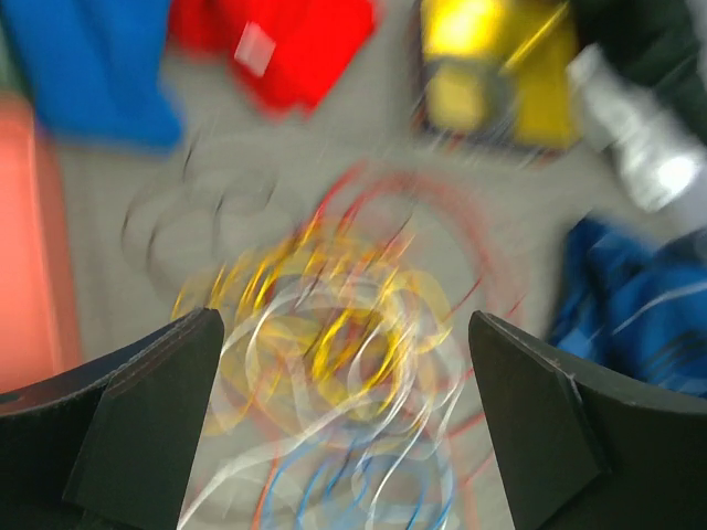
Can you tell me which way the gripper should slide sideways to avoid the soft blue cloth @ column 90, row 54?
right
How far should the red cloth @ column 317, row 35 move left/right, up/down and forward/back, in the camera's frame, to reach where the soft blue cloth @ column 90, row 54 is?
left by 0.163 meters, down by 0.056 meters, back by 0.080 meters
